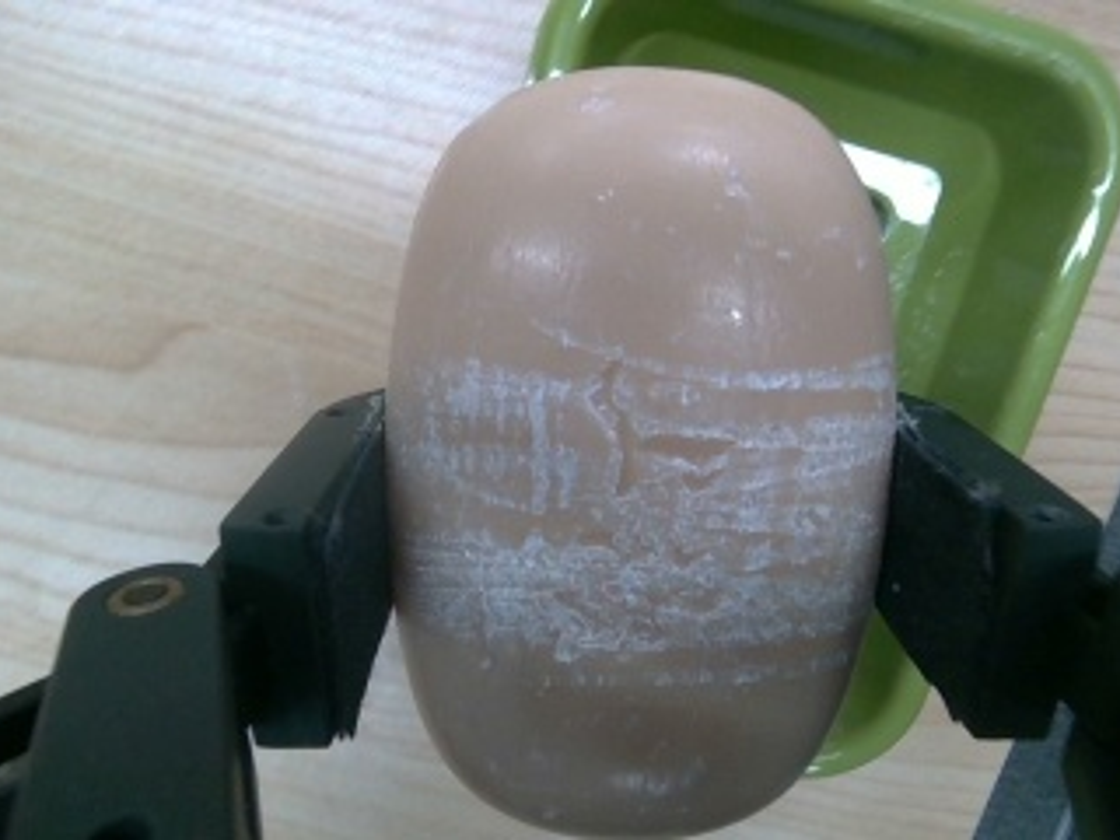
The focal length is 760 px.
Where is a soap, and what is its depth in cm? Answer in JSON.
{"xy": [638, 456], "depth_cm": 6.6}
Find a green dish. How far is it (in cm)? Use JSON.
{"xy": [960, 225], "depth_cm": 14.2}
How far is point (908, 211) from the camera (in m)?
0.143
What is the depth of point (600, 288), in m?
0.062
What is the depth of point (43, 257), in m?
0.152
